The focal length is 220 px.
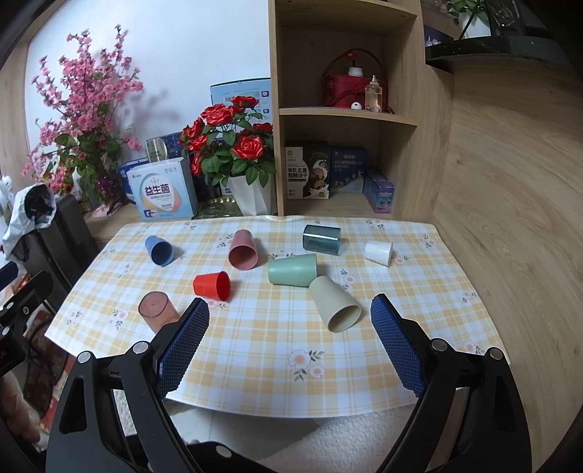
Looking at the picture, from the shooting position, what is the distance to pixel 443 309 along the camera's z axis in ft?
1.31

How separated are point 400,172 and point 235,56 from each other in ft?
2.61

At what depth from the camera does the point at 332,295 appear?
1.278 ft

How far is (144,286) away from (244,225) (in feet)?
1.16

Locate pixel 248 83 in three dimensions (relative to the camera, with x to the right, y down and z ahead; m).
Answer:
(-0.147, -0.599, 0.689)

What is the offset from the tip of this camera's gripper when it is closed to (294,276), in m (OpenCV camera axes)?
(0.013, 0.034, 0.330)

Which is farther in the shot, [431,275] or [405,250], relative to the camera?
[405,250]

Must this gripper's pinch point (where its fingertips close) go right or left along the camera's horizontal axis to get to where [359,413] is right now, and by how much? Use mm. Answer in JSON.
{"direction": "right", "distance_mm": 110}

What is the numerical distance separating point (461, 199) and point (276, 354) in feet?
2.04

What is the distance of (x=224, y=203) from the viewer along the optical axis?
899 millimetres

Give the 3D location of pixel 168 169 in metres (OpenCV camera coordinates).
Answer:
(-0.429, -0.261, 0.703)

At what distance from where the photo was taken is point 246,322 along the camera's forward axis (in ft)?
1.36

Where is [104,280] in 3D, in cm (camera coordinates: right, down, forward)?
(-53.8, 11.4, 49.6)

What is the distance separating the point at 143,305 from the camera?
335 millimetres

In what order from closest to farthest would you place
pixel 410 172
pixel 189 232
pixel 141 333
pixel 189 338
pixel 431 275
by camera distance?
pixel 189 338
pixel 141 333
pixel 431 275
pixel 410 172
pixel 189 232

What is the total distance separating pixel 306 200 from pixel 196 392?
75.6cm

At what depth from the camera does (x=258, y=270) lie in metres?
0.53

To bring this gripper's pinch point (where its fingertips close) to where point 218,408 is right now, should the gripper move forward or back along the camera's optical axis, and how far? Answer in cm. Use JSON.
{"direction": "forward", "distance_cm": 14.2}

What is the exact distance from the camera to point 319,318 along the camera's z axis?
417 mm

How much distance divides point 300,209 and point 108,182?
1.01 metres

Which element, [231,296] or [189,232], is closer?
[231,296]

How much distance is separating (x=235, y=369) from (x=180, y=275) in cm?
29.4

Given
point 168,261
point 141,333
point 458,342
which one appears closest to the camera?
point 458,342

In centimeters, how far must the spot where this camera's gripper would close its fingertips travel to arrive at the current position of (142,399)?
9.6

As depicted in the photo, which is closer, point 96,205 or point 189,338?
point 189,338

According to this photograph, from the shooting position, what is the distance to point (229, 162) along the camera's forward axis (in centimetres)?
57.1

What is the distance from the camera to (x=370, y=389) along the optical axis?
290 millimetres
